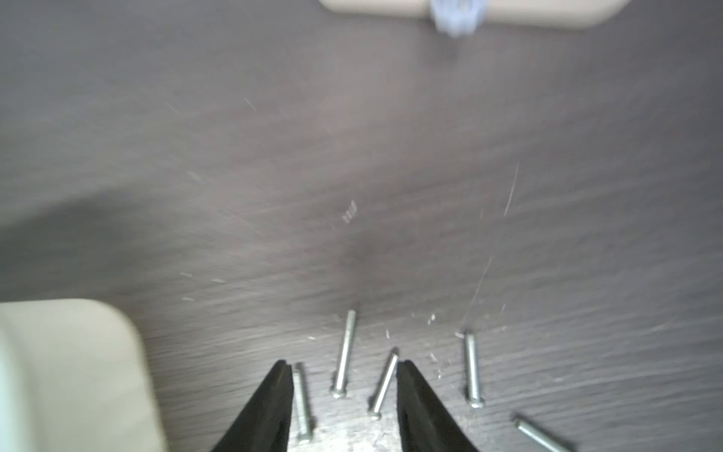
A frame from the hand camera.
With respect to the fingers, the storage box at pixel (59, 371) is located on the left.
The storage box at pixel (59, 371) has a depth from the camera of 153 mm.
